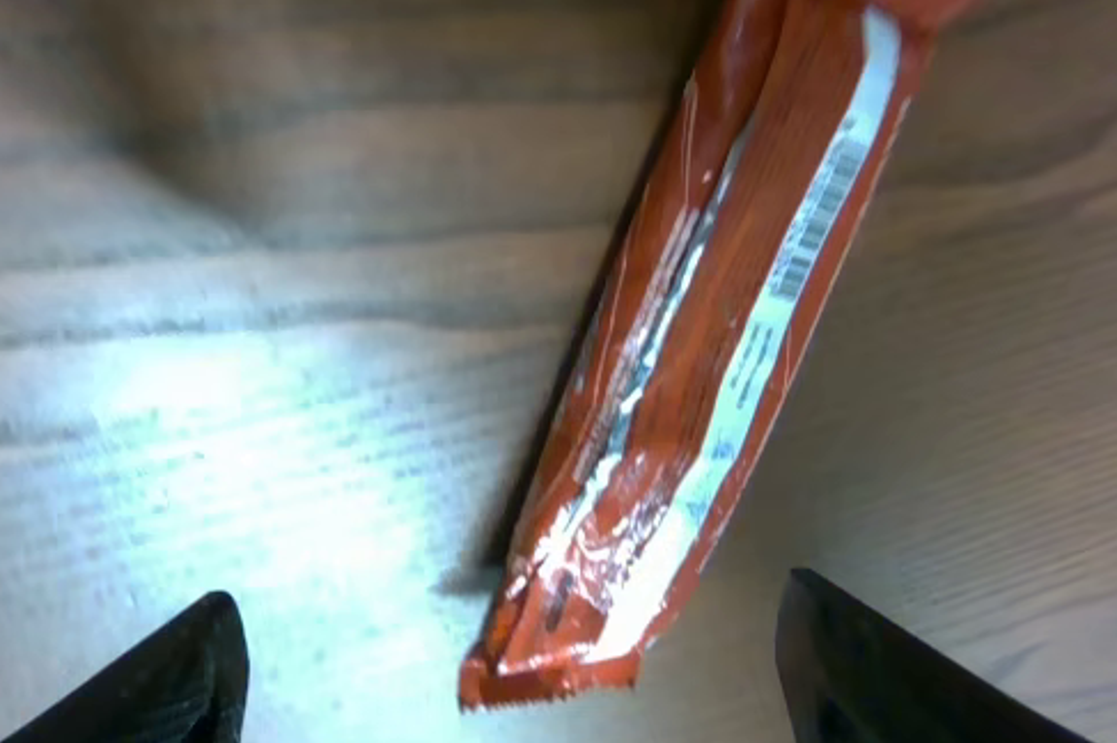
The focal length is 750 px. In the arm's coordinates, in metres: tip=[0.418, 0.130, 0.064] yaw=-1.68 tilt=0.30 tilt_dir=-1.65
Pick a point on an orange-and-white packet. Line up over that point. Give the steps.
Orange-and-white packet: pixel (806, 79)
Spot straight below the gripper: (391, 403)
Gap right in the image ≈ 0.079 m
Gap up in the image ≈ 0.064 m
Image right, in the arm's axes = (cos(yaw), sin(yaw)) = (cos(-1.68), sin(-1.68)) = (-0.109, -0.994)
Image up, in the arm's axes = (-sin(yaw), cos(yaw)) = (0.994, -0.109)
Move = gap right × image right + gap up × image up = 0.079 × (-0.109, -0.994) + 0.064 × (0.994, -0.109) = (0.055, -0.086) m
Target = tip + move = (0.418, 0.130) + (0.055, -0.086) = (0.473, 0.044) m
Length of the move = √(0.055² + (-0.086)²) = 0.102 m
Lined up already (within 0.02 m)? 0.102 ≥ 0.02, so no
